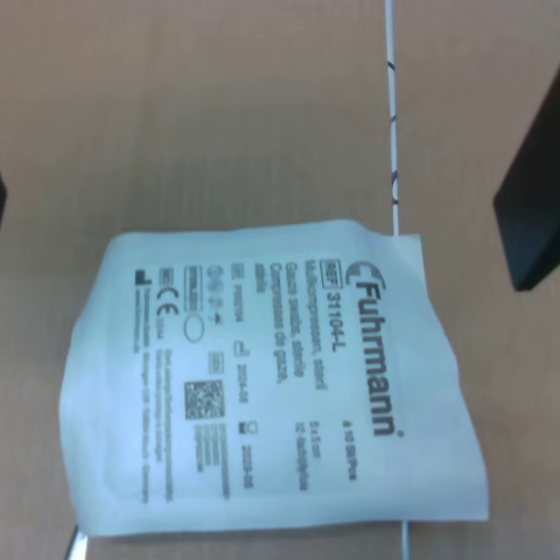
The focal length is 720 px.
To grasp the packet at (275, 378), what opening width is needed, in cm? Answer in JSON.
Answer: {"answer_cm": 8.8}
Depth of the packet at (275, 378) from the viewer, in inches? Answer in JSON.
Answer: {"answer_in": 6.1}
